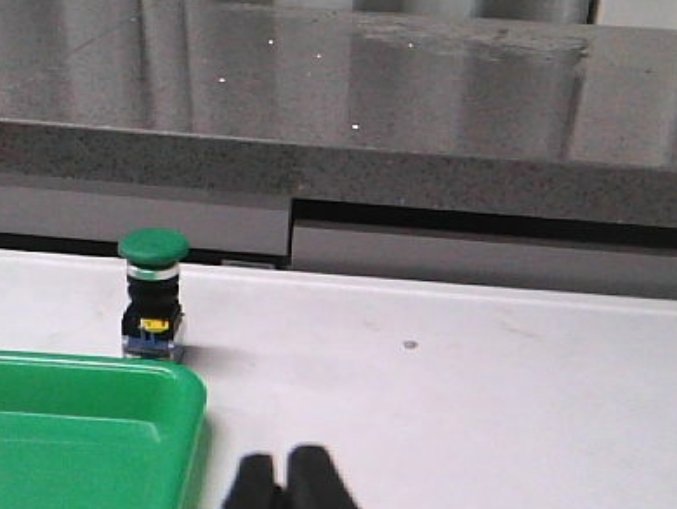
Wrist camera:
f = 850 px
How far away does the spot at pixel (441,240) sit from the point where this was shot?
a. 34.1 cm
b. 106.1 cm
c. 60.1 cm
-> c
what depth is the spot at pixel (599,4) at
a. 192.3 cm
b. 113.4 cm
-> b
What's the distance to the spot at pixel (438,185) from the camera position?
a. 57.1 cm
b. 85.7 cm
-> a
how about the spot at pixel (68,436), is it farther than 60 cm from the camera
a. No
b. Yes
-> a
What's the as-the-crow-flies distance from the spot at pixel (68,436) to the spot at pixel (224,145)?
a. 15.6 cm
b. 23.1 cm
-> b
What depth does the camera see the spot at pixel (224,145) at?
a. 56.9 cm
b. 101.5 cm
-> a
